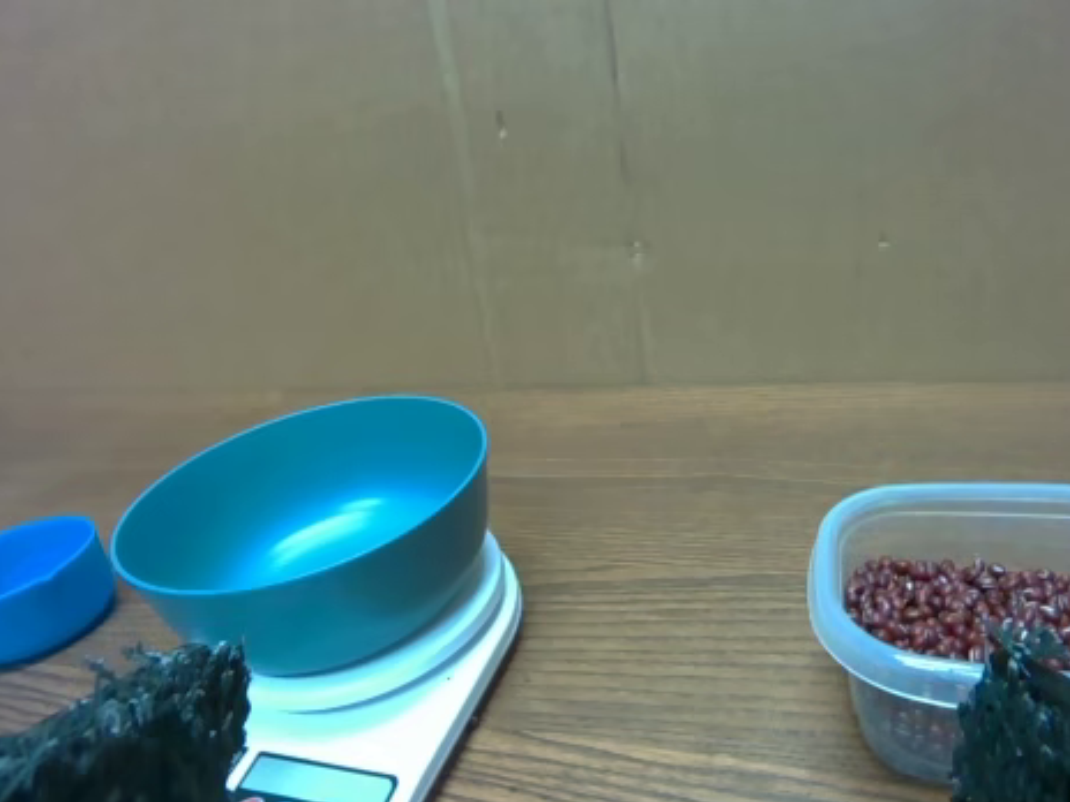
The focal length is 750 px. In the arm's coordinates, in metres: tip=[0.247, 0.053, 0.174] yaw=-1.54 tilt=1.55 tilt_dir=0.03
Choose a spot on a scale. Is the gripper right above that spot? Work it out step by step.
Scale: at (381, 738)
Where the gripper would land: below the picture
Offset right in the picture ≈ -0.116 m
Offset up in the picture ≈ 0.145 m
Picture right, in the arm's axes = (cos(yaw), sin(yaw)) = (cos(-1.54), sin(-1.54)) = (0.031, -1.000)
Picture up, in the arm's axes = (-sin(yaw), cos(yaw)) = (1.000, 0.031)
Move = offset right × picture right + offset up × picture up = -0.116 × (0.031, -1.000) + 0.145 × (1.000, 0.031) = (0.141, 0.120) m
Target = tip + move = (0.247, 0.053) + (0.141, 0.120) = (0.388, 0.173) m
Distance to move = √(0.141² + 0.120²) = 0.185 m
Lined up (within 0.02 m)? 0.185 ≥ 0.02, so no
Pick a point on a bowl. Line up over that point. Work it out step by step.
Bowl: at (310, 531)
Where the gripper would land: below the picture
Offset right in the picture ≈ -0.187 m
Offset up in the picture ≈ 0.269 m
Picture right, in the arm's axes = (cos(yaw), sin(yaw)) = (cos(-1.54), sin(-1.54)) = (0.031, -1.000)
Picture up, in the arm's axes = (-sin(yaw), cos(yaw)) = (1.000, 0.031)
Move = offset right × picture right + offset up × picture up = -0.187 × (0.031, -1.000) + 0.269 × (1.000, 0.031) = (0.263, 0.195) m
Target = tip + move = (0.247, 0.053) + (0.263, 0.195) = (0.510, 0.248) m
Distance to move = √(0.263² + 0.195²) = 0.327 m
Already lined up (within 0.02 m)? 0.327 ≥ 0.02, so no
